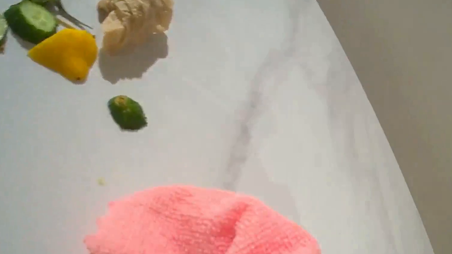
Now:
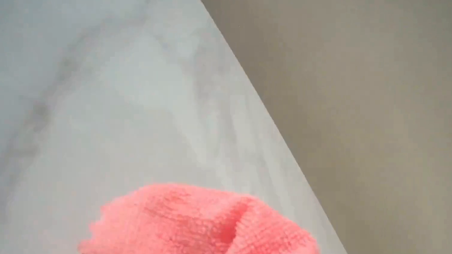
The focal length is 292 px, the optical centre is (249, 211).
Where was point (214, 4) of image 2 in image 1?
[338, 23]
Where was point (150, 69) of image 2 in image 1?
[300, 95]
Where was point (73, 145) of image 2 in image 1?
[262, 156]
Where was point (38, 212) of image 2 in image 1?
hidden
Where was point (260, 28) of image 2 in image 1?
[380, 48]
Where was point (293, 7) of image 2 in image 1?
[414, 30]
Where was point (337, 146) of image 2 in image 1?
[446, 165]
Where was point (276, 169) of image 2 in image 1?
[387, 184]
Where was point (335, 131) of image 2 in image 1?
[446, 151]
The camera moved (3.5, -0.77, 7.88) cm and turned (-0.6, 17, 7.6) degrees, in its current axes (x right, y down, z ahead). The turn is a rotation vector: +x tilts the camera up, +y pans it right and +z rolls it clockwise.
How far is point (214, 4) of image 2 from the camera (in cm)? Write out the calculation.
Same point in image 1: (338, 23)
Lens distortion: too large to triangulate
Depth ≈ 71.0 cm
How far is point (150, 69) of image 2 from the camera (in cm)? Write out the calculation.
Same point in image 1: (300, 95)
Lens distortion: too large to triangulate
Depth ≈ 28.2 cm
